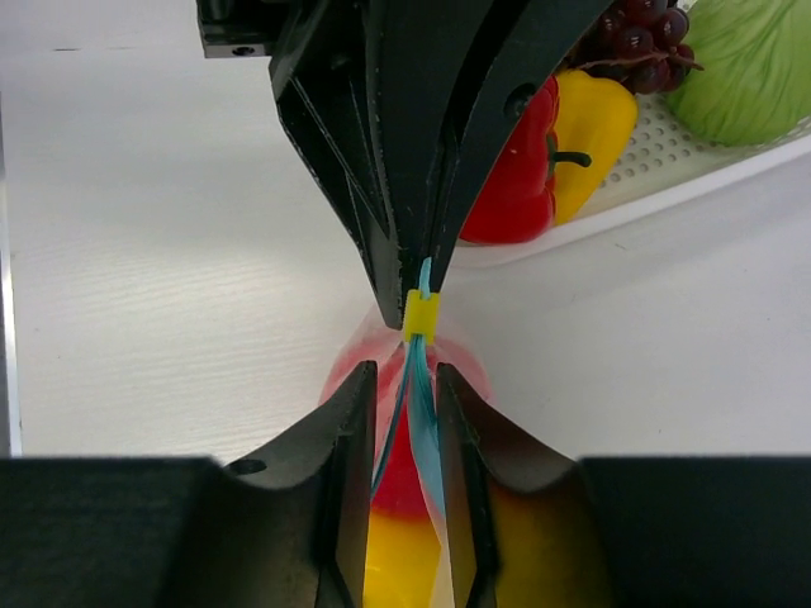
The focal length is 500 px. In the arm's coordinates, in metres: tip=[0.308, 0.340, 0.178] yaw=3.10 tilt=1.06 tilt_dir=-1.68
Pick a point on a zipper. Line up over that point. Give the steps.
Zipper: pixel (423, 424)
Spot straight below the gripper: (404, 374)
Gap right in the picture ≈ 0.006 m
Gap up in the picture ≈ -0.015 m
Picture right, in the arm's axes = (cos(yaw), sin(yaw)) = (cos(3.10), sin(3.10)) = (-0.999, 0.042)
Picture up, in the arm's axes = (-sin(yaw), cos(yaw)) = (-0.042, -0.999)
Move = gap right * picture right + gap up * picture up = 0.006 * (-0.999, 0.042) + (-0.015) * (-0.042, -0.999) = (-0.005, 0.015) m
New position = tip + move = (0.308, 0.340) + (-0.005, 0.015) = (0.303, 0.355) m
Length of the move = sqrt((-0.005)^2 + 0.015^2) = 0.016 m
Lined up before the move (within 0.02 m)? 0.016 < 0.02, so yes
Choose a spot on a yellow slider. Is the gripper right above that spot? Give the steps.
Yellow slider: pixel (418, 312)
Spot straight below the gripper: (404, 374)
Gap right in the picture ≈ 0.002 m
Gap up in the picture ≈ 0.017 m
Picture right, in the arm's axes = (cos(yaw), sin(yaw)) = (cos(3.10), sin(3.10)) = (-0.999, 0.042)
Picture up, in the arm's axes = (-sin(yaw), cos(yaw)) = (-0.042, -0.999)
Move = gap right * picture right + gap up * picture up = 0.002 * (-0.999, 0.042) + 0.017 * (-0.042, -0.999) = (-0.003, -0.017) m
New position = tip + move = (0.308, 0.340) + (-0.003, -0.017) = (0.305, 0.323) m
Length of the move = sqrt((-0.003)^2 + (-0.017)^2) = 0.017 m
Lined up (within 0.02 m)? 0.017 < 0.02, so yes
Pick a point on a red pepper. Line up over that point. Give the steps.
Red pepper: pixel (513, 177)
Spot straight below the gripper: (404, 374)
Gap right in the picture ≈ 0.050 m
Gap up in the picture ≈ 0.083 m
Picture right, in the arm's axes = (cos(yaw), sin(yaw)) = (cos(3.10), sin(3.10)) = (-0.999, 0.042)
Picture up, in the arm's axes = (-sin(yaw), cos(yaw)) = (-0.042, -0.999)
Move = gap right * picture right + gap up * picture up = 0.050 * (-0.999, 0.042) + 0.083 * (-0.042, -0.999) = (-0.053, -0.081) m
New position = tip + move = (0.308, 0.340) + (-0.053, -0.081) = (0.255, 0.259) m
Length of the move = sqrt((-0.053)^2 + (-0.081)^2) = 0.097 m
Lined up before the move (within 0.02 m)? 0.097 >= 0.02, so no
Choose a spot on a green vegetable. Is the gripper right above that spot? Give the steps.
Green vegetable: pixel (748, 62)
Spot straight below the gripper: (404, 374)
Gap right in the picture ≈ 0.209 m
Gap up in the picture ≈ 0.185 m
Picture right, in the arm's axes = (cos(yaw), sin(yaw)) = (cos(3.10), sin(3.10)) = (-0.999, 0.042)
Picture up, in the arm's axes = (-sin(yaw), cos(yaw)) = (-0.042, -0.999)
Move = gap right * picture right + gap up * picture up = 0.209 * (-0.999, 0.042) + 0.185 * (-0.042, -0.999) = (-0.217, -0.176) m
New position = tip + move = (0.308, 0.340) + (-0.217, -0.176) = (0.091, 0.164) m
Length of the move = sqrt((-0.217)^2 + (-0.176)^2) = 0.279 m
Lined up (within 0.02 m)? 0.279 >= 0.02, so no
